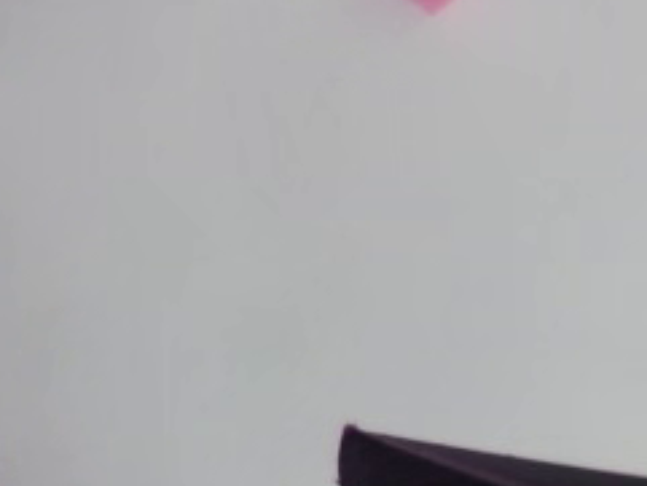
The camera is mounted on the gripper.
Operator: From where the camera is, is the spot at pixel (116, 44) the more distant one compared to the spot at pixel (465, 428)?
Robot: no
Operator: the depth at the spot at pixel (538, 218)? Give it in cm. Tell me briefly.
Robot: Looks like 21.2 centimetres.
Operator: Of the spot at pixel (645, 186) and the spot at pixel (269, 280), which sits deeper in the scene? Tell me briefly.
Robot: That's the spot at pixel (645, 186).
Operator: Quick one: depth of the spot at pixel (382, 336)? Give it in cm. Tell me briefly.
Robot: The depth is 19.6 centimetres.
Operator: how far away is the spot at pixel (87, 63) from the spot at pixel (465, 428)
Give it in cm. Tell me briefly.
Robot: 17.4 centimetres
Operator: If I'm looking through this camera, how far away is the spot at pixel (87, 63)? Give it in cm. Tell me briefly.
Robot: Roughly 17.3 centimetres from the viewpoint.
